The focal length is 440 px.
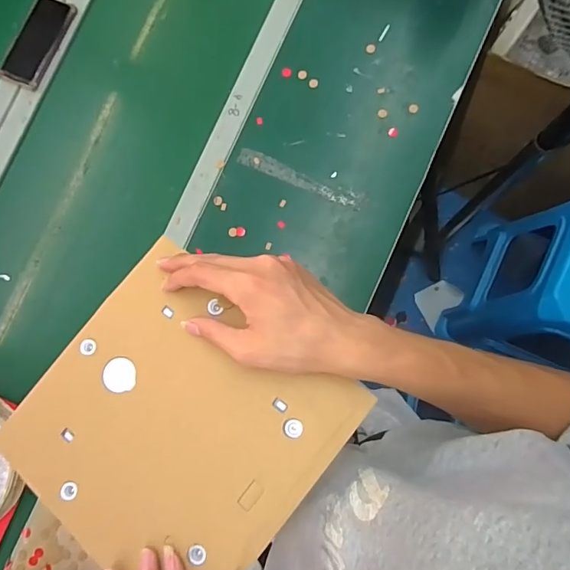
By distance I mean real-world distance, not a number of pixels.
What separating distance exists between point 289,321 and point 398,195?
0.47 metres

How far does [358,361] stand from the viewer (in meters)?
0.30

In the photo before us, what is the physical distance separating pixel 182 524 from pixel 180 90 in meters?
0.72

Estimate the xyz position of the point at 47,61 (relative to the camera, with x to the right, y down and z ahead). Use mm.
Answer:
(-403, -373, 761)

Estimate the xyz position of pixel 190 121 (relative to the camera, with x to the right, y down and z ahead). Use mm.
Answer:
(-171, -289, 809)

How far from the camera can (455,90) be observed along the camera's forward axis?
73.1 centimetres

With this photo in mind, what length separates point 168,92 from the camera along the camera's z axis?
0.80m

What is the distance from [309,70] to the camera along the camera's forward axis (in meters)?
0.75

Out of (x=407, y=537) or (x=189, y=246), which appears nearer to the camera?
(x=407, y=537)

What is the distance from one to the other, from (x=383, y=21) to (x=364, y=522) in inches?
30.08

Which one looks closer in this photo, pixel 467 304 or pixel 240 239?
pixel 240 239

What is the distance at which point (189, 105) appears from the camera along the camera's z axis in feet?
2.64

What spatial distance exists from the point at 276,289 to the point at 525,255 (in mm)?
1281

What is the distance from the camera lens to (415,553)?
0.731 feet

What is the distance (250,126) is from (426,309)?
35.54 inches

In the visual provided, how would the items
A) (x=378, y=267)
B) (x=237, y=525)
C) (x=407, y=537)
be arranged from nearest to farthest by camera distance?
(x=407, y=537) → (x=237, y=525) → (x=378, y=267)

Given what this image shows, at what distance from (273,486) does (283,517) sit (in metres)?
0.02

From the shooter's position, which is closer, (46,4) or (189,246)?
(189,246)

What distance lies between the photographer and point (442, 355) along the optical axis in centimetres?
31.7

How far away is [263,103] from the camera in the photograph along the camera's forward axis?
74.1cm

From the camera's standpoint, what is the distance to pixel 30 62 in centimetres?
75.6

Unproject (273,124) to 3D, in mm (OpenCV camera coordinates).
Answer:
(-21, -255, 733)

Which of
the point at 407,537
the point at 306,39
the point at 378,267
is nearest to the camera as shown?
the point at 407,537
